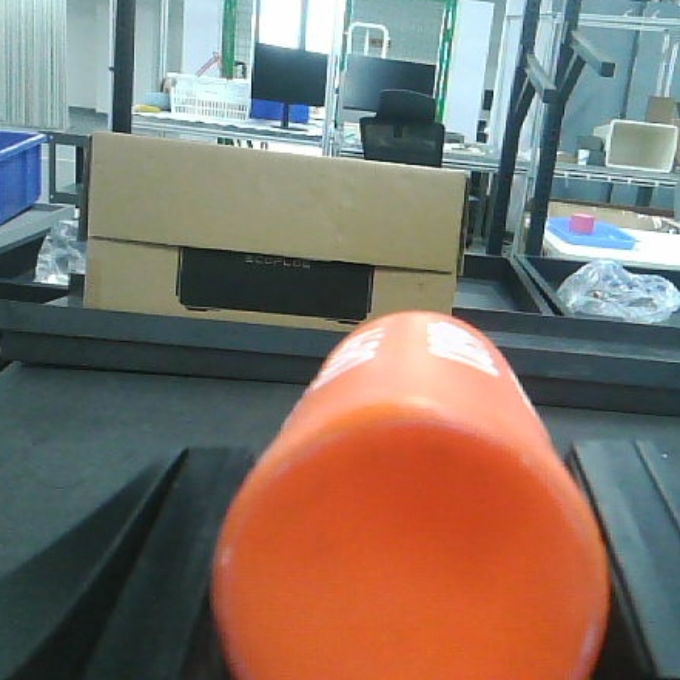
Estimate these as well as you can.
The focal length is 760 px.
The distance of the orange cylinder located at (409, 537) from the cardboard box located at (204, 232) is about 0.87 metres.
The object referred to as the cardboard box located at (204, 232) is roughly 0.44 metres long.
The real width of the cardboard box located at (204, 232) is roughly 0.21 metres.
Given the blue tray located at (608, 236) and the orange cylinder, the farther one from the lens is the blue tray.
